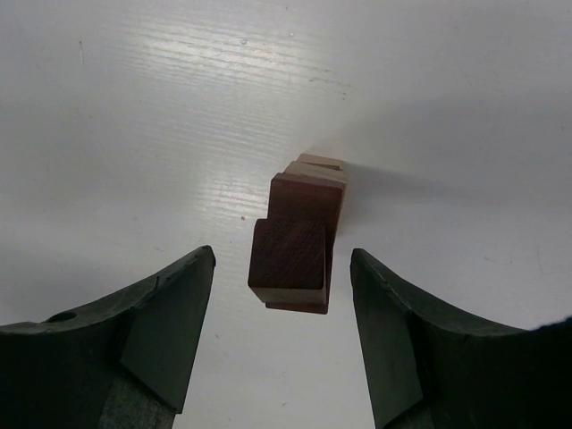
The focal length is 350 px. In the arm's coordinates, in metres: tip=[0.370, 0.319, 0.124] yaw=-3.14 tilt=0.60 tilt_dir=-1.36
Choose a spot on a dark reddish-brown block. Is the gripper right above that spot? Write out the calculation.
Dark reddish-brown block: at (287, 274)
Spot straight below the gripper: (280, 256)
Gap right in the image ≈ 0.005 m
Gap up in the image ≈ -0.002 m
Image right, in the arm's axes = (cos(yaw), sin(yaw)) = (cos(-3.14), sin(-3.14)) = (-1.000, -0.002)
Image up, in the arm's axes = (-sin(yaw), cos(yaw)) = (0.002, -1.000)
Move = gap right × image right + gap up × image up = 0.005 × (-1.000, -0.002) + (-0.002) × (0.002, -1.000) = (-0.005, 0.002) m
New position = tip + move = (0.370, 0.319) + (-0.005, 0.002) = (0.365, 0.321) m
Length of the move = √((-0.005)² + 0.002²) = 0.005 m
Lined up (within 0.02 m)? 0.005 < 0.02, so yes
